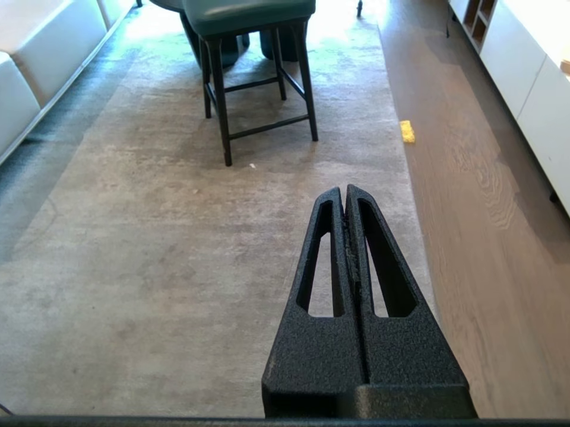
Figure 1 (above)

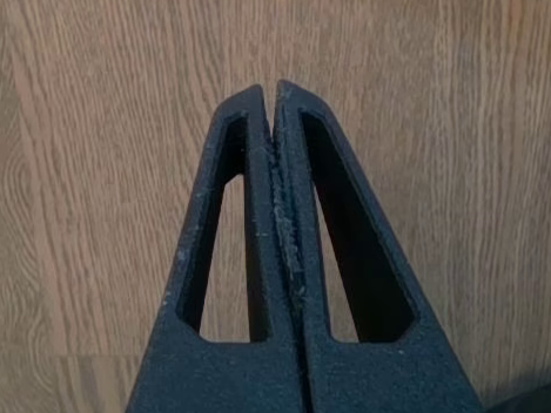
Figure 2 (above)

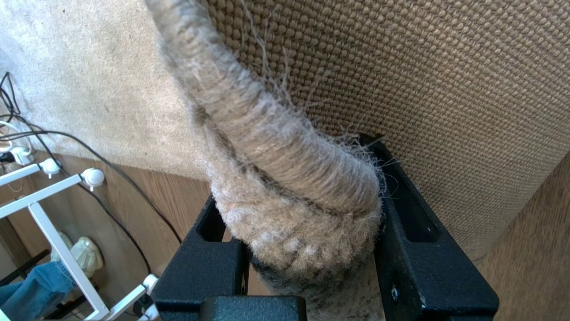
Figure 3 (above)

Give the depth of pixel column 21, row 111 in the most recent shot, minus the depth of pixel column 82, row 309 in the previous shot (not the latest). 0.34 metres.
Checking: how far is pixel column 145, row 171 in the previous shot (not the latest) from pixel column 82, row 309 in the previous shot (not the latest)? ~0.12 metres.
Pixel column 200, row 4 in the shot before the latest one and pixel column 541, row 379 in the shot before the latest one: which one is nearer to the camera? Pixel column 200, row 4 in the shot before the latest one.
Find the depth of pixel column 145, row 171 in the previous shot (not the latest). ~0.49 metres.
